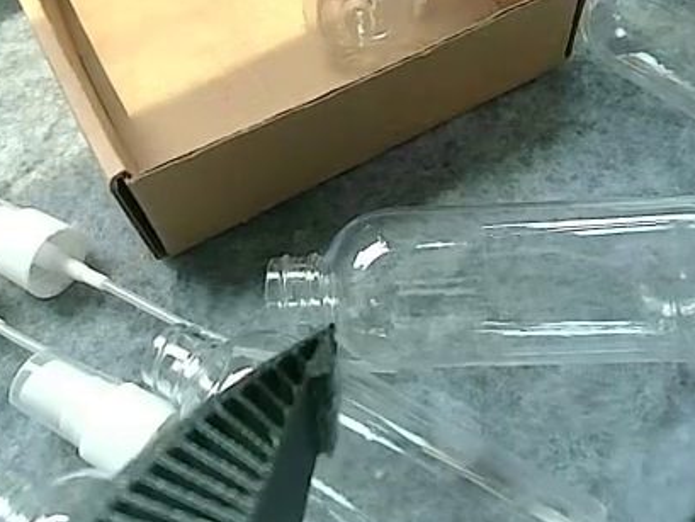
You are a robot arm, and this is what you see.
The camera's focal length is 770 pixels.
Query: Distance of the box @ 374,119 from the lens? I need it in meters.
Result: 0.230 m
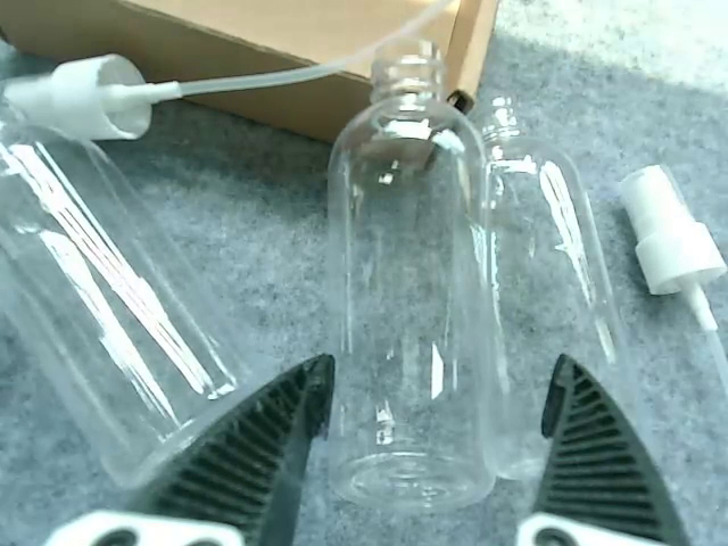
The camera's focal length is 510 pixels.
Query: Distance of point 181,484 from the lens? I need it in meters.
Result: 0.082 m
